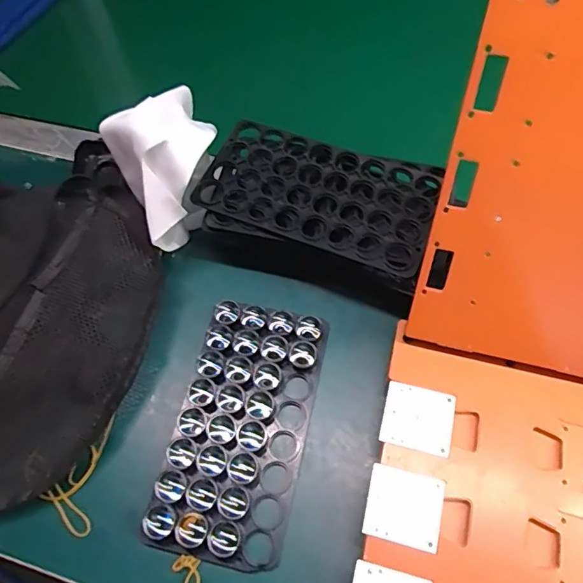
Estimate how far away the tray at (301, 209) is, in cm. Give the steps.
Endpoints: (205, 172), (429, 233)
Actual size ≈ 19.4 cm
Apparent size = √((429 − 205)² + (233 − 172)²) = 232 px
Focal length ≈ 500 px
Distance = focal length × actual size ÷ apparent size = 500 × 19.4 ÷ 232 = 41.8 cm
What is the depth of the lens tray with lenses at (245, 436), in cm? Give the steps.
Endpoints: (260, 306), (204, 560)
Actual size ≈ 19.9 cm
Apparent size = √((260 − 204)² + (560 − 306)²) = 260 px
Distance = focal length × actual size ÷ apparent size = 500 × 19.9 ÷ 260 = 38.3 cm
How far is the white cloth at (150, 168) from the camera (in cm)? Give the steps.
Endpoints: (121, 111), (184, 245)
Actual size ≈ 12.6 cm
Apparent size = √((184 − 121)² + (245 − 111)²) = 148 px
Distance = focal length × actual size ÷ apparent size = 500 × 12.6 ÷ 148 = 42.6 cm
